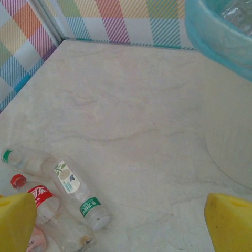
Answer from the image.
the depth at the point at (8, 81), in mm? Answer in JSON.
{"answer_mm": 734}
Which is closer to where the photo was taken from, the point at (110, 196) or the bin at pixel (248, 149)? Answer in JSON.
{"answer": "bin at pixel (248, 149)"}
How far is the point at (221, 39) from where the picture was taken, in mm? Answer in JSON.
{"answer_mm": 162}
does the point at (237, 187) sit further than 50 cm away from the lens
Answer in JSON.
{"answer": false}
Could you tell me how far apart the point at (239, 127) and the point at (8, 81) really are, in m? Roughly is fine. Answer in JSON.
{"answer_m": 0.77}
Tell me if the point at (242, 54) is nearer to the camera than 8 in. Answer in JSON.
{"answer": true}
